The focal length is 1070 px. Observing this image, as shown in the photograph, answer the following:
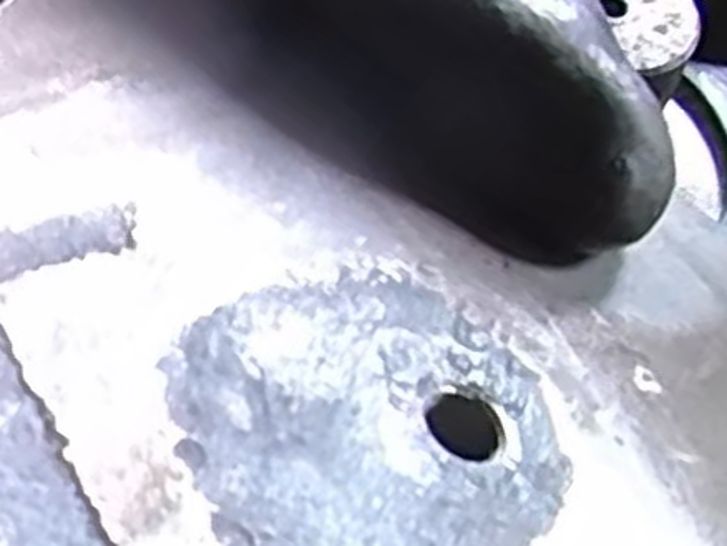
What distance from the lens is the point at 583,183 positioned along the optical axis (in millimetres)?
135

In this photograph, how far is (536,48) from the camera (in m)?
0.129

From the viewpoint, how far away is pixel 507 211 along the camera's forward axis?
0.461ft

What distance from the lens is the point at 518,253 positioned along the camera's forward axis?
0.452 feet

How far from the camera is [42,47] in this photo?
0.420 feet

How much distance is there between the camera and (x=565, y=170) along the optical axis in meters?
0.136

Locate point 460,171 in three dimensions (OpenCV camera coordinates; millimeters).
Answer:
(13, -14, 141)

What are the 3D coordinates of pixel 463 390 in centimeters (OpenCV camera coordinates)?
(1.1, 1.3, 11.9)

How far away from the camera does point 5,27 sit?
0.128 m

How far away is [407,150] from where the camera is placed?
0.143 meters

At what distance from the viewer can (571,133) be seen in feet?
0.438
